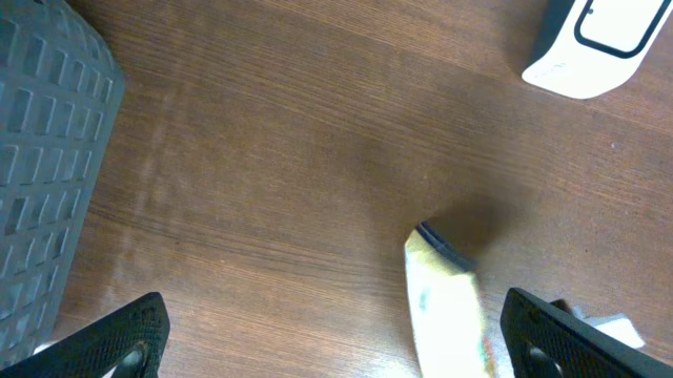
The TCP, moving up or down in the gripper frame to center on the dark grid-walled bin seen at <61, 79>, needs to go 4 cm up.
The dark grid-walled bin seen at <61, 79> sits 27 cm from the gripper's fingertips.
